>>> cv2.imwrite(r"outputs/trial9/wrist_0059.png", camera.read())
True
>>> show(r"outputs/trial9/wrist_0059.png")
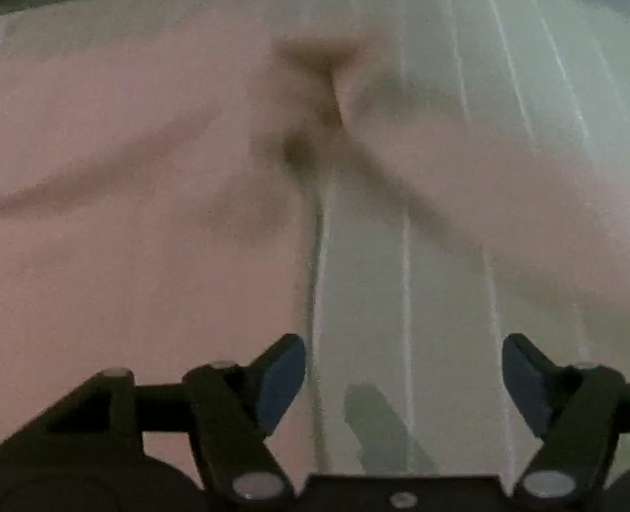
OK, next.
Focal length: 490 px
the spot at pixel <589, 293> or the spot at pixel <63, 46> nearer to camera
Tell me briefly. Should be the spot at pixel <589, 293>.
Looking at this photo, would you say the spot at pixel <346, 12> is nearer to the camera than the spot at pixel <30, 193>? no
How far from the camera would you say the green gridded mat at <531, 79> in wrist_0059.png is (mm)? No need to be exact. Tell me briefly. Looks like 292 millimeters.
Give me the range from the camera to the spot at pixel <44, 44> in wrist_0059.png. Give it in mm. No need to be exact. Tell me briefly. Around 388 millimeters.
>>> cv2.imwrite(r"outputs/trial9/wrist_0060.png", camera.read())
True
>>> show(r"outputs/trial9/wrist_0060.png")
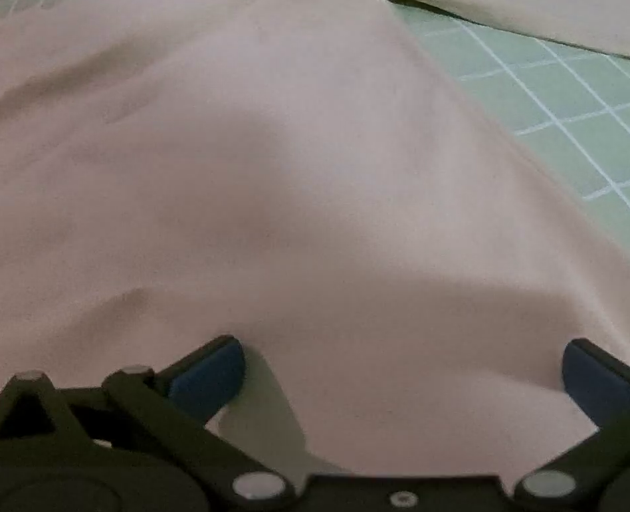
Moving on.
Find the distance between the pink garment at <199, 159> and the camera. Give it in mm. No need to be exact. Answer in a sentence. I'd say 207 millimeters.
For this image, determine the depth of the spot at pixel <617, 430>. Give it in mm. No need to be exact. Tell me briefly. About 61 millimeters.
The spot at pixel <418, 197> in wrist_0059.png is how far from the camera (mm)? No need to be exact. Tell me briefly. Approximately 244 millimeters.
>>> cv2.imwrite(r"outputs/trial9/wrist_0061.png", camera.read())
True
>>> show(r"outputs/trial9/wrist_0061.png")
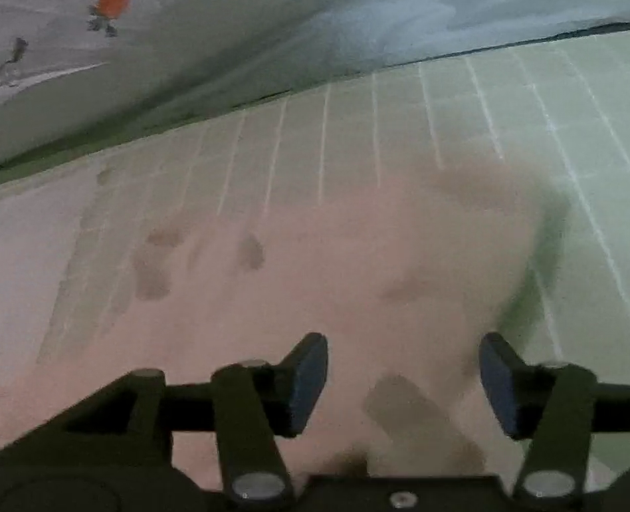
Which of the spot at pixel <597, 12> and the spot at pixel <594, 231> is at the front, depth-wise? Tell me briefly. Should be the spot at pixel <594, 231>.
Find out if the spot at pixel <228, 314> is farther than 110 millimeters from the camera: yes
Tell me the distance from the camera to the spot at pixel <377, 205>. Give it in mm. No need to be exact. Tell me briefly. Close to 279 millimeters.
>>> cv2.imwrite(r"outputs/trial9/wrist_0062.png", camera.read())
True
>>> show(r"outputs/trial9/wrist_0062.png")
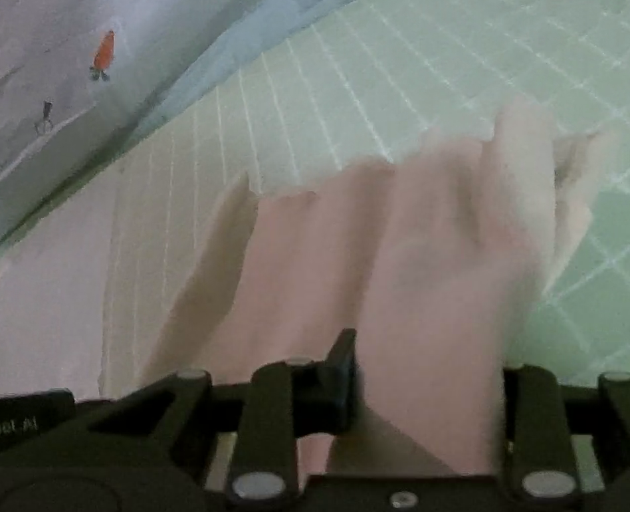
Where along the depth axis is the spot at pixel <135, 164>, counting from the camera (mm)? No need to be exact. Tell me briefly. 611 millimeters from the camera.
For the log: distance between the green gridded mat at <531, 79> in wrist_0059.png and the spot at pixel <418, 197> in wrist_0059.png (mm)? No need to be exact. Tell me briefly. Estimated: 134 millimeters.
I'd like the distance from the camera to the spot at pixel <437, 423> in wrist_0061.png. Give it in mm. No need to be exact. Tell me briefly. Close to 187 millimeters.
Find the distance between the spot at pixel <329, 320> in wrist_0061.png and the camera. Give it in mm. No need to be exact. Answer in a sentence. It's about 239 millimeters away.
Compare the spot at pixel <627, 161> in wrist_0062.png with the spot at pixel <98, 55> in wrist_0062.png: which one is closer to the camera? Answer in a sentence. The spot at pixel <627, 161> in wrist_0062.png is nearer the lens.
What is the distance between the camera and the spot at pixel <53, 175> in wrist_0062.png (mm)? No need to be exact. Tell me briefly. Somewhere near 648 millimeters.
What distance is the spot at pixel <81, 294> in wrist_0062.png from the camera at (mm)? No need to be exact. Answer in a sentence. The spot at pixel <81, 294> in wrist_0062.png sits about 497 millimeters away.
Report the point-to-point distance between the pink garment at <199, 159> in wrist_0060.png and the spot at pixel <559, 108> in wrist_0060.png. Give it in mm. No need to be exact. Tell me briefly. Best guess: 175 millimeters.
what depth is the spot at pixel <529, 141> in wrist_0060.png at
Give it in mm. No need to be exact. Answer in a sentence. The camera is 204 millimeters from the spot at pixel <529, 141> in wrist_0060.png.
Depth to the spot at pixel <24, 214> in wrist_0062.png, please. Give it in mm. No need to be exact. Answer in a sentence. I'd estimate 681 millimeters.
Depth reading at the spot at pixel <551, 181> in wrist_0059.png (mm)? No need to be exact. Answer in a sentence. Its depth is about 241 millimeters.
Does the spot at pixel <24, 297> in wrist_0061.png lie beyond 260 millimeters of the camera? yes
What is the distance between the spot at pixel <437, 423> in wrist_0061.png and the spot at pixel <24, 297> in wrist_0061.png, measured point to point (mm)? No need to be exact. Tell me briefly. approx 331 millimeters
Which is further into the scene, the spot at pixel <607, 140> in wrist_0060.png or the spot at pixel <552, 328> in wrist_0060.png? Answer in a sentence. The farther one is the spot at pixel <607, 140> in wrist_0060.png.
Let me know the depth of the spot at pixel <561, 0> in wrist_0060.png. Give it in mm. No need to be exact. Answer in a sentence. That's 270 millimeters.
